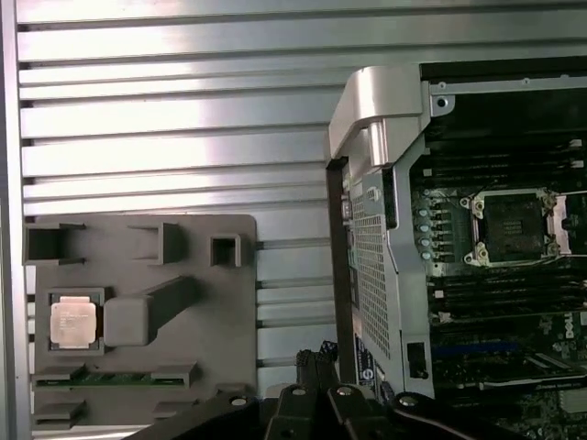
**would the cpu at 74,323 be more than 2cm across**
yes

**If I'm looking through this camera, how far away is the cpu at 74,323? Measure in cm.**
34.3cm

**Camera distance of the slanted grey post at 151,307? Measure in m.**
0.232m

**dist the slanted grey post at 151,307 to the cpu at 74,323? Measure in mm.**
167mm

